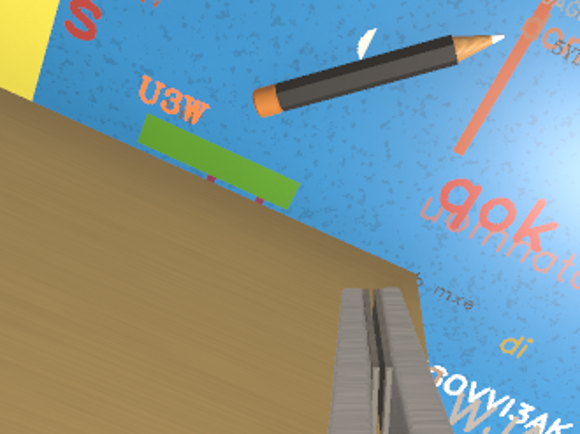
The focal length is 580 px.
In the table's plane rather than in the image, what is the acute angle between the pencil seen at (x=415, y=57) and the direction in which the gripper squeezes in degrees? 16°.
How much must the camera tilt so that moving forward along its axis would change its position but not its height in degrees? 63°.
